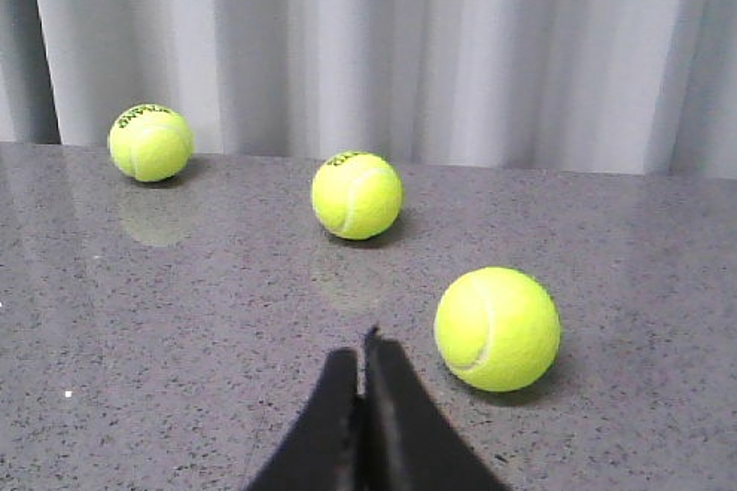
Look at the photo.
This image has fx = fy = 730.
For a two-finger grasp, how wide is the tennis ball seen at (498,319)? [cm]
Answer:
6.5cm wide.
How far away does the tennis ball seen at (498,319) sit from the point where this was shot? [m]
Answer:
Approximately 0.375m.
